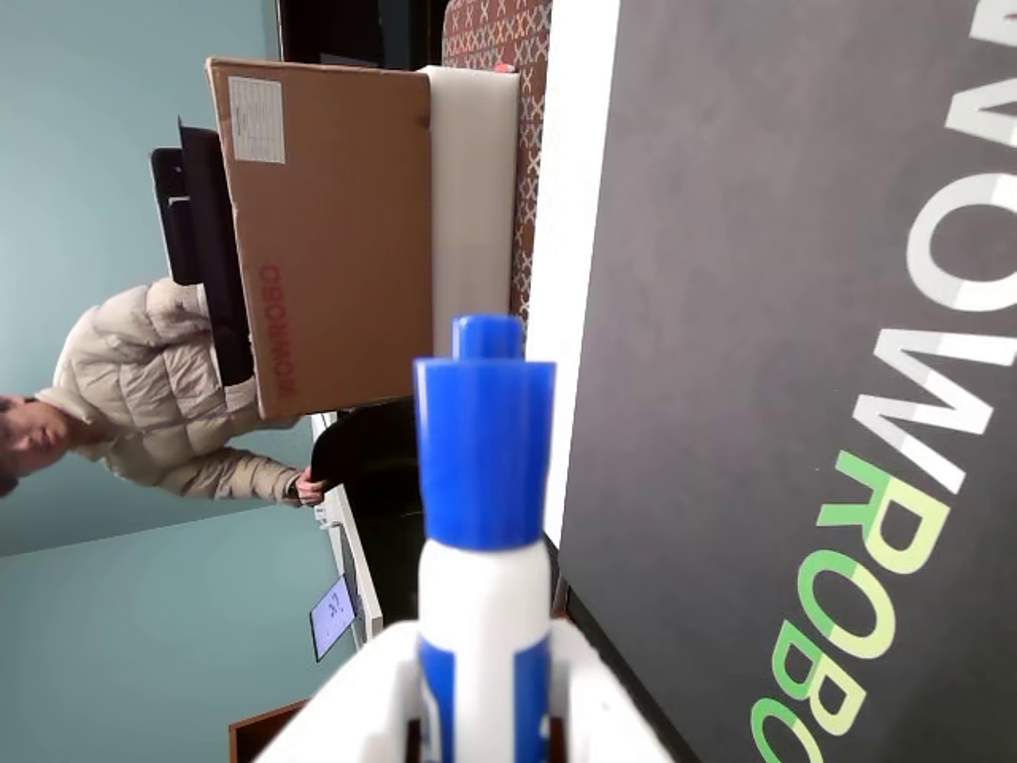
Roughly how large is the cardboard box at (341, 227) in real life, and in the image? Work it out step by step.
Real span ≈ 36.3 cm
Opposite edges: (316, 66), (369, 401)
Apparent span = √((369 - 316)² + (401 - 66)²) = 339 px
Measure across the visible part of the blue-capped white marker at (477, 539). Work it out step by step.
Real span ≈ 1.8 cm
Opposite edges: (428, 539), (541, 539)
Apparent span = 541 - 428 = 113 px
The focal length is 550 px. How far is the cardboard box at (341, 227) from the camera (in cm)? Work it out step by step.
Distance = focal length × real span / apparent span = 550 × 36.3 / 339 = 58.9 cm
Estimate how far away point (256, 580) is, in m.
2.17
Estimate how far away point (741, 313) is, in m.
0.23
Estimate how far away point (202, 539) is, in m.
2.36
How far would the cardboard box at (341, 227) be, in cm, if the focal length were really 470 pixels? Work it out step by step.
Distance = focal length × real span / apparent span = 470 × 36.3 / 339 = 50.3 cm
